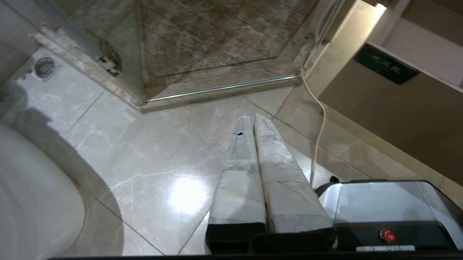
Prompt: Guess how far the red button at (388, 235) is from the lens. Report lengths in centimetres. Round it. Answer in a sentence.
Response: From the lens, the red button at (388, 235) is about 53 centimetres away.

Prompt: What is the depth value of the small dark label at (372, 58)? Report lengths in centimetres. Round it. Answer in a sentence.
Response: The distance between the lens and the small dark label at (372, 58) is 42 centimetres.

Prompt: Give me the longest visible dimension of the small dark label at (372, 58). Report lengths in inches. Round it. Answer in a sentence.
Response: Lengthwise, the small dark label at (372, 58) comes in at around 4 inches.

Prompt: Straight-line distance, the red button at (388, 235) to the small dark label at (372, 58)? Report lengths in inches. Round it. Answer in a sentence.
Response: Taking depth into account, the red button at (388, 235) and the small dark label at (372, 58) are 16 inches apart.

